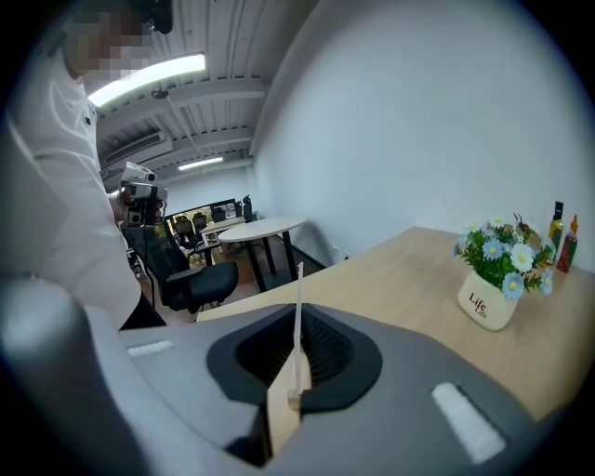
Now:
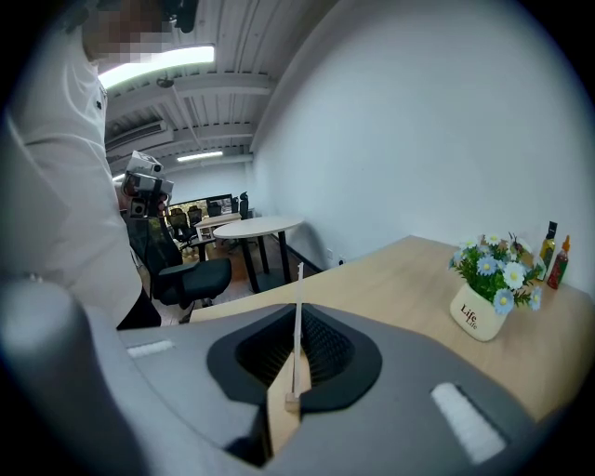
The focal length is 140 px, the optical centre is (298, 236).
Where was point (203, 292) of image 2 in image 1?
[210, 296]
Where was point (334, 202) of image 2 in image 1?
[335, 198]
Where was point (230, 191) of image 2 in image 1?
[233, 195]
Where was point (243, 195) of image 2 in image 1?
[245, 199]
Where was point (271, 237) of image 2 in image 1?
[276, 238]
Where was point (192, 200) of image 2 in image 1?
[196, 207]
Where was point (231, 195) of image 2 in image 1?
[235, 200]
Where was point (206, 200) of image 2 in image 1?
[210, 206]
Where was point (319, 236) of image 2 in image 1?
[323, 234]
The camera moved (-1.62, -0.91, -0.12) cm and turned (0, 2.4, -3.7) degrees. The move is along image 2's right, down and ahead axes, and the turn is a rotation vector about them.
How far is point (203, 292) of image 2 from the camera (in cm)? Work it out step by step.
Match in image 1: (210, 296)
Lens distortion: too large to triangulate
Estimated depth ≈ 73.7 cm
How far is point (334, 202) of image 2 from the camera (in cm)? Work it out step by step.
Match in image 1: (335, 198)
Lens distortion: small
Without the rotation = (335, 198) rotated by (0, -2.4, 3.7) degrees = (331, 201)
Parallax in x = 331 − 334 = -3 px, too small to triangulate
Estimated depth ≈ 123.6 cm
